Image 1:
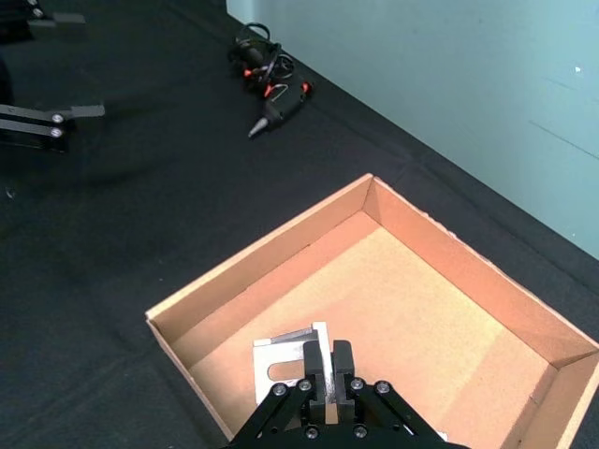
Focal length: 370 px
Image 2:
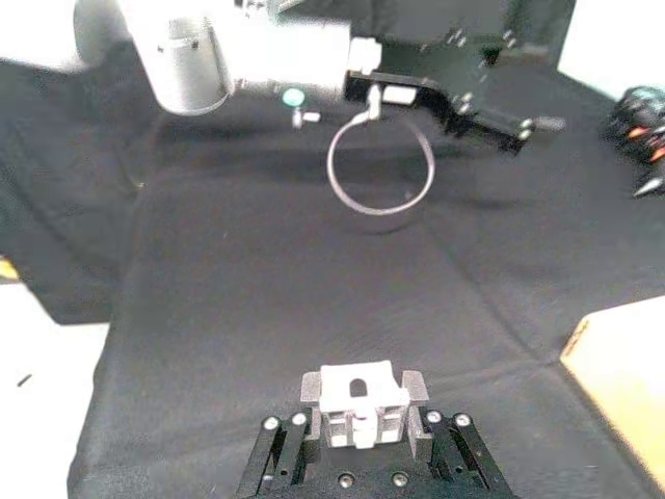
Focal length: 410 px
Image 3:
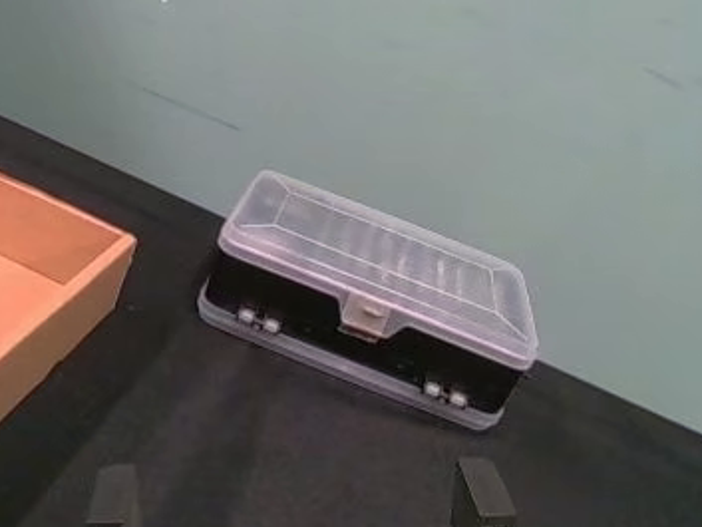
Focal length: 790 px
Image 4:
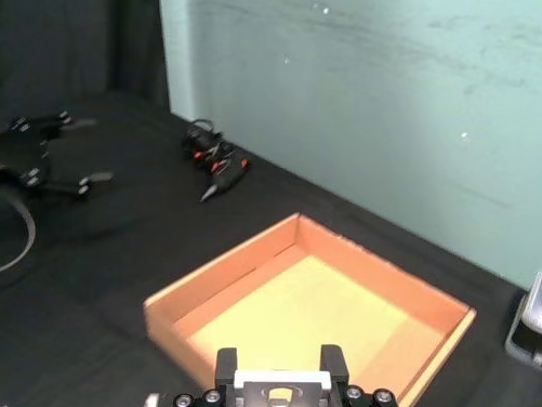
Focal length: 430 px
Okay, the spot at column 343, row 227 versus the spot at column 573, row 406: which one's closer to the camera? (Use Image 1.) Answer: spot at column 573, row 406
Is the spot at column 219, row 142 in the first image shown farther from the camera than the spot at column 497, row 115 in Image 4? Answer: no
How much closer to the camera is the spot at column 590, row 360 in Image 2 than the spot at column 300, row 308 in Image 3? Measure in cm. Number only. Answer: 14.4
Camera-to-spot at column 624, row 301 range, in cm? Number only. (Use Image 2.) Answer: 27.9
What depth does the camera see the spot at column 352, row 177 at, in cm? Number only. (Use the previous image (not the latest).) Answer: 72.5
